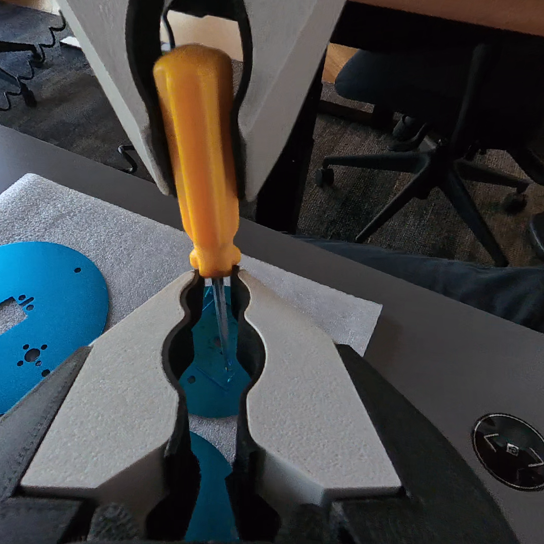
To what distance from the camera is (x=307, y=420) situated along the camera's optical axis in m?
0.07

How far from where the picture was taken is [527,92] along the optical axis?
3.106ft

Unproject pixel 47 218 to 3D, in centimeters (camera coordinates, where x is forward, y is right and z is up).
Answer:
(25.6, -16.2, 3.7)

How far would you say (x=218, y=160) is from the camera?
0.318 feet

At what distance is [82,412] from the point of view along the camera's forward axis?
0.231 feet

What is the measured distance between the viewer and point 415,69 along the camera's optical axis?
3.115 feet

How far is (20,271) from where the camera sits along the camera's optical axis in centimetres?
22.2

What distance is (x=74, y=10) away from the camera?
0.265 feet

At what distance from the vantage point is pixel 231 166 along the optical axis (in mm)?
102

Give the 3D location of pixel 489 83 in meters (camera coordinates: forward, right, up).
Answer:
(0.924, 0.440, 0.387)

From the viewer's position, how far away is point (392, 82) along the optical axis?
36.97 inches

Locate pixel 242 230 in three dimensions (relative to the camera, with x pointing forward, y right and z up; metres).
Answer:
(0.267, -0.024, 0.026)
